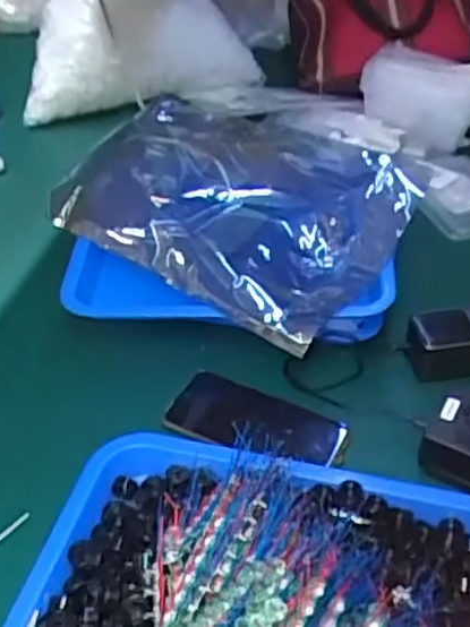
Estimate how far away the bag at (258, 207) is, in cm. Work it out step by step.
Edge pixels: (118, 126), (381, 271)
Real size ≈ 31.0 cm
Size in the image = √((381 - 118)² + (271 - 126)²) = 300 px
Focal length ≈ 750 px
Depth = focal length × real size / size in the image = 750 × 31.0 / 300 = 77.5 cm
